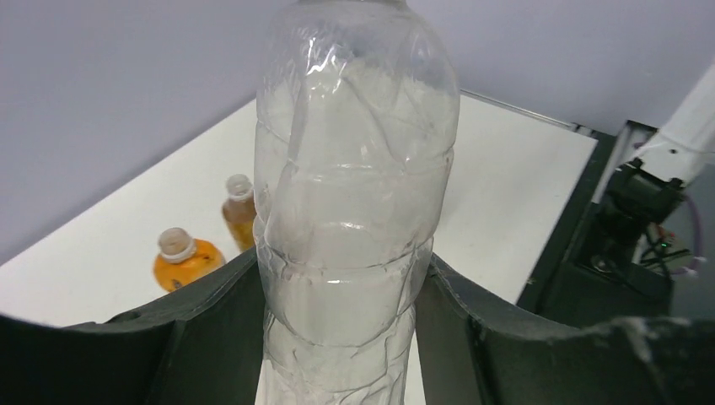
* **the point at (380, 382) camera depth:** 10.5 cm
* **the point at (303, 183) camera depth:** 8.4 cm
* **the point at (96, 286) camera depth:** 56.1 cm
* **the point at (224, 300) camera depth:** 8.8 cm
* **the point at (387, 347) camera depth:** 10.0 cm
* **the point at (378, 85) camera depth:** 8.0 cm
